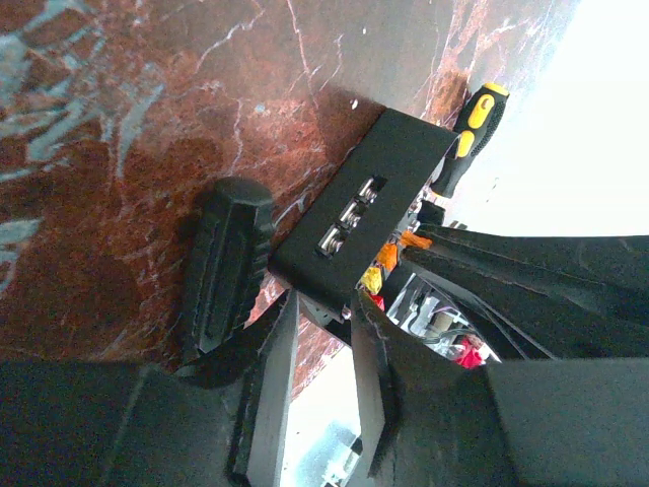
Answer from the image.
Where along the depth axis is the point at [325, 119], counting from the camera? Close to 13.1 centimetres.
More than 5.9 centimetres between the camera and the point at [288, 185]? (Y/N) Y
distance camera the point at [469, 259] I'd say 14.3 centimetres.
